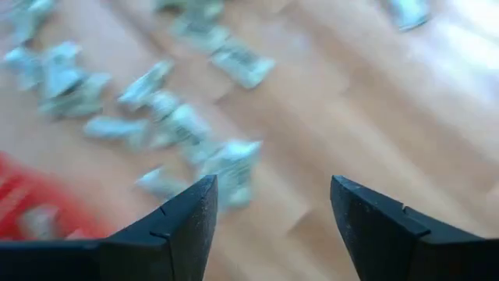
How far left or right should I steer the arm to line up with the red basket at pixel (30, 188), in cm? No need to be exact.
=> left by 22 centimeters
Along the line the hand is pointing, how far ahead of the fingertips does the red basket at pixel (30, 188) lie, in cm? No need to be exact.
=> 11 centimeters
